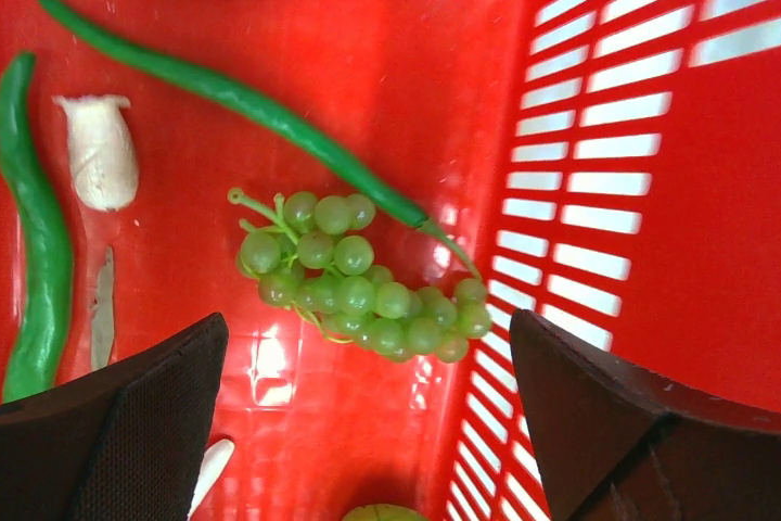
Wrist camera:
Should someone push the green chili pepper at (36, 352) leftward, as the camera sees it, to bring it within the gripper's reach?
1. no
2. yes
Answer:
1
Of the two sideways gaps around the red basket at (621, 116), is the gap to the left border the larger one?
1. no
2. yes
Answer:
2
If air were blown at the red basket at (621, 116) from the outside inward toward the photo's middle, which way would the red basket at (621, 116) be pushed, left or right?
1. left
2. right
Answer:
1
